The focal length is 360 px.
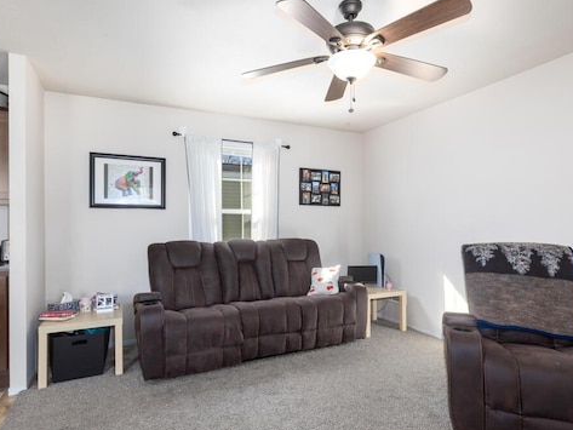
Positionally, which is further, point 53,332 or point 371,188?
point 371,188

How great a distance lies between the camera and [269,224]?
428cm

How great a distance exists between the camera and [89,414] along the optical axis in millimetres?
2300

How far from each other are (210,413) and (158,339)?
736 millimetres

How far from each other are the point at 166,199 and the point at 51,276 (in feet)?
4.23

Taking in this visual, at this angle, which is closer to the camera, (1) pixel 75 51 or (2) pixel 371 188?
(1) pixel 75 51

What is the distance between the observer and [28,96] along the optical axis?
9.18 ft

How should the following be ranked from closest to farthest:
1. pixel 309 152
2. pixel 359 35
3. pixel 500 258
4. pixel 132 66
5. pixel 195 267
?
pixel 359 35
pixel 500 258
pixel 132 66
pixel 195 267
pixel 309 152

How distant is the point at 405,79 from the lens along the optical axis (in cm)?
312

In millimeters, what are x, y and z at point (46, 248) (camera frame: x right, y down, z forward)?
(-2261, 321, 3448)

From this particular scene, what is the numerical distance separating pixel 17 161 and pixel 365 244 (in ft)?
12.7

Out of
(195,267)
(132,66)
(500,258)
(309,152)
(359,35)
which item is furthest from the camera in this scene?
(309,152)

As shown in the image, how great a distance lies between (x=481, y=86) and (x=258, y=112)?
2251 mm

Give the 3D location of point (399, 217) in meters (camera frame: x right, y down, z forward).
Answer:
(1.36, 0.03, 4.35)

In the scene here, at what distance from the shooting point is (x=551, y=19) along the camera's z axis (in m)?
2.23

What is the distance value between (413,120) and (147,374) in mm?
3670

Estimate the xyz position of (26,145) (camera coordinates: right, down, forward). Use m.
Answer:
(-1.95, -0.52, 2.76)

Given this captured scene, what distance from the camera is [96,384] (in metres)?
2.74

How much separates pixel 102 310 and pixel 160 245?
0.74 m

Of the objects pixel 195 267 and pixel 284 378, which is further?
pixel 195 267

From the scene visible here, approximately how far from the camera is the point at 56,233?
11.5ft

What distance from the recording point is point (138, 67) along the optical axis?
2.94 metres

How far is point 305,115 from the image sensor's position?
13.9 ft
